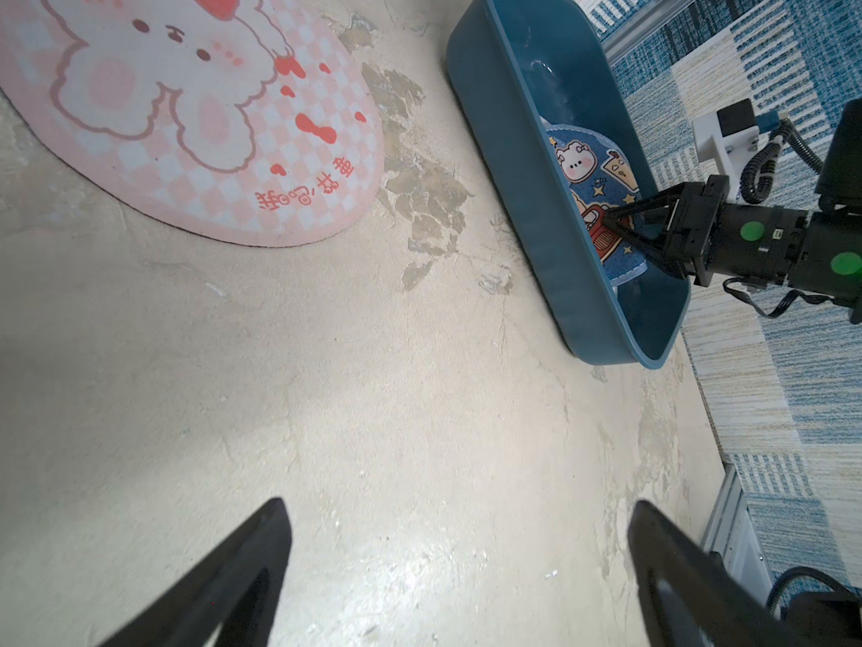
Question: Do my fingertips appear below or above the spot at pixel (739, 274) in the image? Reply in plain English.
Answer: In the image, the fingertips are below the spot at pixel (739, 274).

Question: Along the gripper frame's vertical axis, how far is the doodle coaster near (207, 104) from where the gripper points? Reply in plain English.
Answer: The gripper should go 94 millimeters up.

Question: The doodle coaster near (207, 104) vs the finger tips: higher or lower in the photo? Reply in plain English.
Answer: In the photo, the doodle coaster near (207, 104) appears higher than the finger tips.

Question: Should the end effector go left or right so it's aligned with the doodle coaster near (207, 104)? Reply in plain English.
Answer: Left for the doodle coaster near (207, 104).

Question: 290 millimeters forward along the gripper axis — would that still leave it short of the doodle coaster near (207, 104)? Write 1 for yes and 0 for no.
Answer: 0

